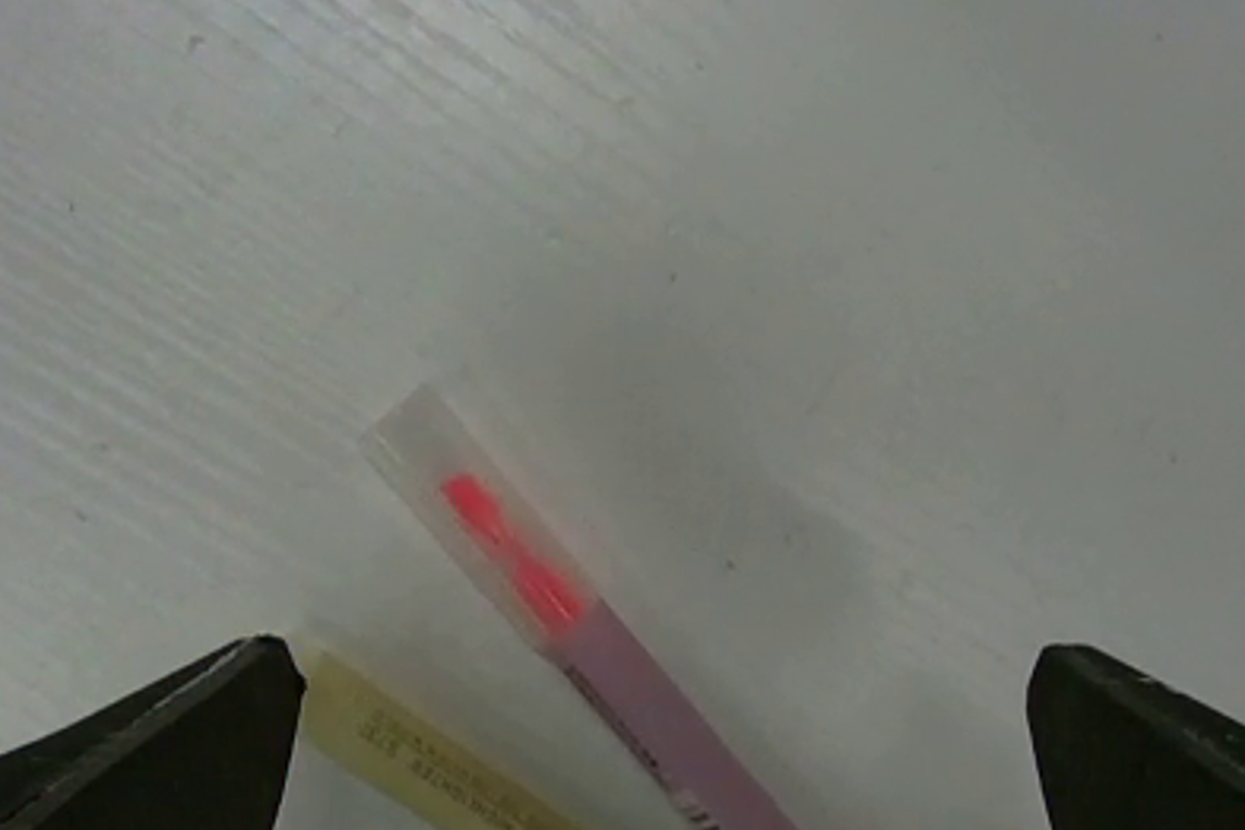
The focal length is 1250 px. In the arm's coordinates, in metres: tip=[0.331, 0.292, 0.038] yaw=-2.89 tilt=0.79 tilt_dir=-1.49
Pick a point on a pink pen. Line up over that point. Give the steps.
Pink pen: at (422, 445)
Going straight down, the gripper lands at: (622, 624)
Offset right in the image: about -0.027 m
Offset up in the image: about 0.026 m
Image right, in the arm's axes = (cos(yaw), sin(yaw)) = (cos(-2.89), sin(-2.89)) = (-0.969, -0.249)
Image up, in the arm's axes = (-sin(yaw), cos(yaw)) = (0.249, -0.969)
Move = offset right * image right + offset up * image up = -0.027 * (-0.969, -0.249) + 0.026 * (0.249, -0.969) = (0.033, -0.018) m
Target = tip + move = (0.331, 0.292) + (0.033, -0.018) = (0.364, 0.274) m
Distance to move = sqrt(0.033^2 + (-0.018)^2) = 0.038 m
Lined up before moving (within 0.02 m)? 0.038 >= 0.02, so no
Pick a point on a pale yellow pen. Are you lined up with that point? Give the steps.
Pale yellow pen: at (365, 730)
Going straight down, the gripper lands at: (622, 624)
Offset right in the image: about -0.036 m
Offset up in the image: about -0.013 m
Image right, in the arm's axes = (cos(yaw), sin(yaw)) = (cos(-2.89), sin(-2.89)) = (-0.969, -0.249)
Image up, in the arm's axes = (-sin(yaw), cos(yaw)) = (0.249, -0.969)
Move = offset right * image right + offset up * image up = -0.036 * (-0.969, -0.249) + (-0.013) * (0.249, -0.969) = (0.032, 0.022) m
Target = tip + move = (0.331, 0.292) + (0.032, 0.022) = (0.363, 0.314) m
Distance to move = sqrt(0.032^2 + 0.022^2) = 0.039 m
Lined up (within 0.02 m)? 0.039 >= 0.02, so no
